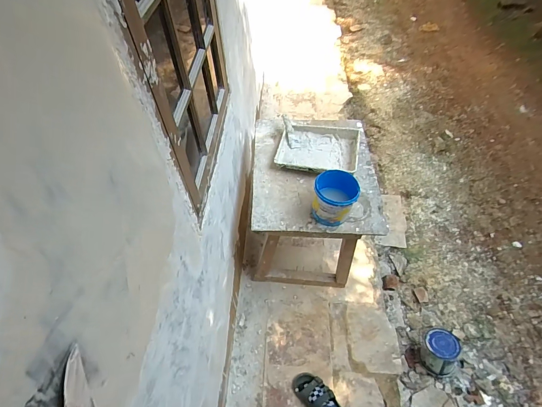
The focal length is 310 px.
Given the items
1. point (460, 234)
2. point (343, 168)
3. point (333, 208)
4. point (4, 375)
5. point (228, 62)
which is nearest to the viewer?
point (4, 375)

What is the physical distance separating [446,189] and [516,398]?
1.278m

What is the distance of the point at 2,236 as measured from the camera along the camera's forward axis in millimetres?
274

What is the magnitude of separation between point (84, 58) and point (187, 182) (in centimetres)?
44.1

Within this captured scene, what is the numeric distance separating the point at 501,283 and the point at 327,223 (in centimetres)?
135.8

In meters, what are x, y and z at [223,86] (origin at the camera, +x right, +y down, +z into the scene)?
(-0.184, -0.451, 1.200)

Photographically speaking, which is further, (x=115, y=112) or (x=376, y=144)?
(x=376, y=144)

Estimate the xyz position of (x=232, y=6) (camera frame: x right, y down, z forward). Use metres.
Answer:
(-0.160, -0.816, 1.291)

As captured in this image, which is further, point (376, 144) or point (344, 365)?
point (376, 144)

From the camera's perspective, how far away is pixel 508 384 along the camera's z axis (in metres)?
1.507

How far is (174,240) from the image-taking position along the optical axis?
701 millimetres

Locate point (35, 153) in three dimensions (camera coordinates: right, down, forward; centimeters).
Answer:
(-23.1, -4.9, 30.5)

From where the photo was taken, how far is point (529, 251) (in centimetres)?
195.5

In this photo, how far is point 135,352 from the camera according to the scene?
52.7 cm

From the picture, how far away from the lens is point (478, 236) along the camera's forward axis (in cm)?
200.1

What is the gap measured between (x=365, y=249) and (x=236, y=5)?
4.525ft

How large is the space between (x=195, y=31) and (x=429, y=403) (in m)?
1.783

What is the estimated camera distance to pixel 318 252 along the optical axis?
1.726m

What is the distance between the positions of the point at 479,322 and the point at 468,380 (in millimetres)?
333

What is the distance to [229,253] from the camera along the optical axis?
1.315m

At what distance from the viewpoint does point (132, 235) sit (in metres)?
0.503

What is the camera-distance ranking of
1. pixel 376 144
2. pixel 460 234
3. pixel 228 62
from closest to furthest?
pixel 228 62 → pixel 460 234 → pixel 376 144
